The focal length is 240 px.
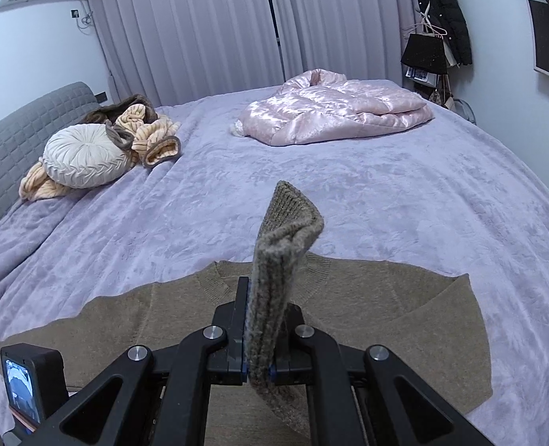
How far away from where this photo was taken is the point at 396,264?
291 millimetres

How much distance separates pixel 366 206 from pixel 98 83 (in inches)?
87.08

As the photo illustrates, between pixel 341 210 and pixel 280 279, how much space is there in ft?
1.13

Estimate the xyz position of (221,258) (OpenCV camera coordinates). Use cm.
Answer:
(-7.9, 5.4, 35.9)

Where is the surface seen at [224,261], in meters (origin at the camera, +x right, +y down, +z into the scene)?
(-0.072, 0.056, 0.345)

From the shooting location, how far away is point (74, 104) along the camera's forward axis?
3.288 feet

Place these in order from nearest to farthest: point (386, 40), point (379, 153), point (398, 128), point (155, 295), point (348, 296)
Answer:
point (348, 296) → point (155, 295) → point (379, 153) → point (398, 128) → point (386, 40)

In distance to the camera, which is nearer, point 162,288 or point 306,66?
point 162,288

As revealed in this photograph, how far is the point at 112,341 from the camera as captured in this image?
246 mm

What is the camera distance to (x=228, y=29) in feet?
4.12

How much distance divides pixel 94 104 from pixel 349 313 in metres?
1.84

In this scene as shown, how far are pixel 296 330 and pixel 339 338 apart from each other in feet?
0.60

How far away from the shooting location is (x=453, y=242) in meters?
0.30

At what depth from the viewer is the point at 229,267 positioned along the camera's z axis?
34.1 centimetres

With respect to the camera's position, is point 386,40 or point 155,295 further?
point 386,40

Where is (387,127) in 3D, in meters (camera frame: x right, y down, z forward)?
(0.312, -0.258, 0.582)

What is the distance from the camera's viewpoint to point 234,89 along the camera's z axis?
1552mm

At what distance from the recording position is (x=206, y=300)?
0.30 m

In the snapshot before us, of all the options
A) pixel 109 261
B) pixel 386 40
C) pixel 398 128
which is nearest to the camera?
pixel 109 261

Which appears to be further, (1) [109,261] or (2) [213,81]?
(2) [213,81]

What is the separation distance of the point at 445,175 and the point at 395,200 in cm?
16.4

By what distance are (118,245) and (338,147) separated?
0.54 meters

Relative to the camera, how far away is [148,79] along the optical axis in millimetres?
1512
